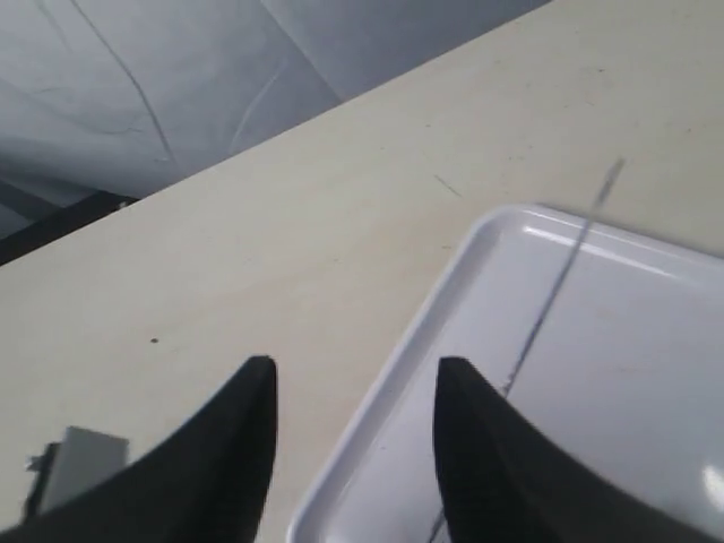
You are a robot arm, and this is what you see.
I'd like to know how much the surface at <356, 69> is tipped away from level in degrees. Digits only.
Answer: 88
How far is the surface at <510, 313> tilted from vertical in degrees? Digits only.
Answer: 90
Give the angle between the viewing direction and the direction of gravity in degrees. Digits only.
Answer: 41
